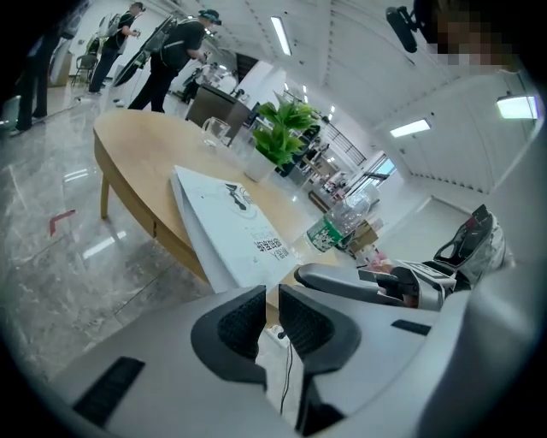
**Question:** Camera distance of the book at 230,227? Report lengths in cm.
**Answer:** 20.8 cm.

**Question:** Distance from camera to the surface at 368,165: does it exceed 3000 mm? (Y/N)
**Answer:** Y.

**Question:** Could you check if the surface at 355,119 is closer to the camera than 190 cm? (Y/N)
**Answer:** N.

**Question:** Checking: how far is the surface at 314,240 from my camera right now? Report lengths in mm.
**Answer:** 257 mm.

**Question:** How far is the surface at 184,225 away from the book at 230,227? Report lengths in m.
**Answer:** 0.072 m.

